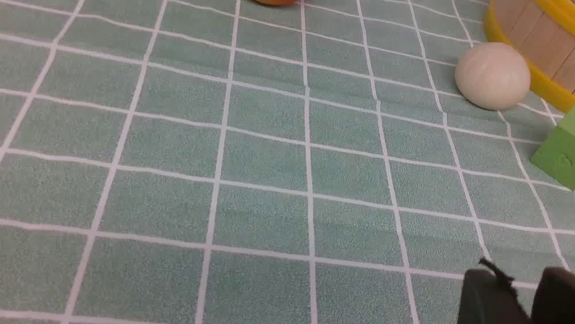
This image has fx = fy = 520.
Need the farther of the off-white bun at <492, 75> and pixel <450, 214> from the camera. the off-white bun at <492, 75>
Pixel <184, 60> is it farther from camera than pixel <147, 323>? yep
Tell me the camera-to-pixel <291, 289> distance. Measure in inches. 8.9 inches
